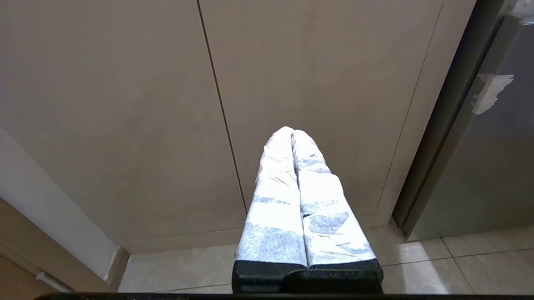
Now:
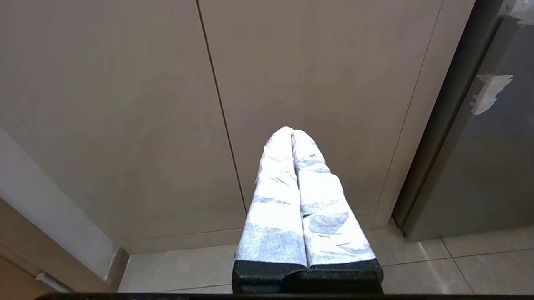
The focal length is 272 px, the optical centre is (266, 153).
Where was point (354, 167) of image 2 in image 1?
[354, 167]
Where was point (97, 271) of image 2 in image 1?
[97, 270]
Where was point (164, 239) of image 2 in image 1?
[164, 239]
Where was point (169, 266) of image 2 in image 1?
[169, 266]
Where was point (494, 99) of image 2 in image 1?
[495, 99]
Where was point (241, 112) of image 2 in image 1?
[242, 112]
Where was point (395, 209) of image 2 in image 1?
[395, 209]
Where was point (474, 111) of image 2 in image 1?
[474, 111]
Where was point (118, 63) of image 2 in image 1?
[118, 63]
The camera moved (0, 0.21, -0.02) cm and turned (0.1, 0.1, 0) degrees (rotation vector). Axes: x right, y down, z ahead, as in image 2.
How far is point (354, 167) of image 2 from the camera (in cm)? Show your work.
In image 1: (354, 167)
Lens distortion: small
With the camera's turn undone = (354, 167) rotated by (-0.1, -0.1, 0) degrees = (353, 167)
Disparity in x = 353 - 354 = -1 px, too small to triangulate
Depth by eye ~ 80.5 cm
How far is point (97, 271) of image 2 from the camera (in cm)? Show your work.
In image 1: (97, 270)
Lens distortion: small
With the camera's turn undone = (97, 270) rotated by (-0.1, -0.1, 0) degrees = (96, 271)
Disparity in x = 96 - 97 = -1 px, too small to triangulate
Depth by eye ~ 91.5 cm
